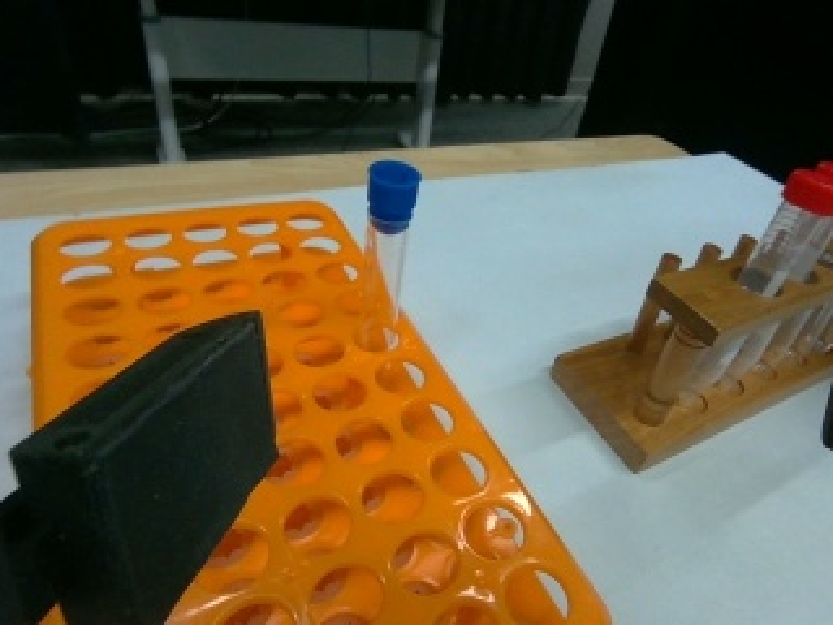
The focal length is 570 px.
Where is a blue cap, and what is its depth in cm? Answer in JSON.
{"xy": [391, 175], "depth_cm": 17.6}
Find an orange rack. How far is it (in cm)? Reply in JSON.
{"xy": [391, 529], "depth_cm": 15.9}
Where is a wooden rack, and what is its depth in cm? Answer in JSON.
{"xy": [607, 371], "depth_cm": 28.1}
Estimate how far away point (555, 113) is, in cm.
256.1
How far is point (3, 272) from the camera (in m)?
0.28
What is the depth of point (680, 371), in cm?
23.7
